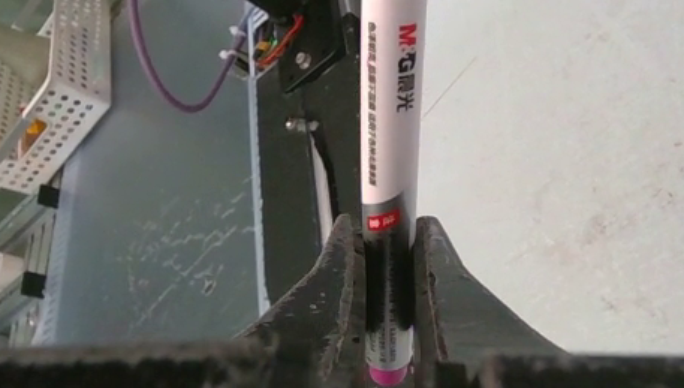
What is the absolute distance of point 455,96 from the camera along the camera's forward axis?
0.415 m

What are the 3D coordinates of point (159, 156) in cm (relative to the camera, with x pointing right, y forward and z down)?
(-18.8, 68.5, -4.0)

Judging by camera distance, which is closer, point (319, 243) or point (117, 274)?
point (319, 243)

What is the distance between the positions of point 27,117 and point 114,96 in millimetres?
101

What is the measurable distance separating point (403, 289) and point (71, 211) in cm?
76.3

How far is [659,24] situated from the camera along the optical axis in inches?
12.75

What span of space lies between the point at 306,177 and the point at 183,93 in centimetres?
26.9

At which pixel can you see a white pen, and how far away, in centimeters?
(391, 63), 9.9 centimeters

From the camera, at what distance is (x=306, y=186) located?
49.0cm

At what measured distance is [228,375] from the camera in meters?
0.039

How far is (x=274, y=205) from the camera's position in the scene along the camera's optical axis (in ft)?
1.675

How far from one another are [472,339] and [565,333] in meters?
0.257

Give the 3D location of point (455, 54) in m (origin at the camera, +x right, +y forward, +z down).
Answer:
(0.077, 0.427, -0.094)

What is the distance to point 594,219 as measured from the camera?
0.318 metres

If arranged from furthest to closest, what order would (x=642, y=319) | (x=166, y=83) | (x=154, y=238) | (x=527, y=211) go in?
(x=166, y=83) → (x=154, y=238) → (x=527, y=211) → (x=642, y=319)

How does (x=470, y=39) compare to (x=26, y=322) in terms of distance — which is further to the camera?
(x=26, y=322)

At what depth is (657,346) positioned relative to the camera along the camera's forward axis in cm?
27.9

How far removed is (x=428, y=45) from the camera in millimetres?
449
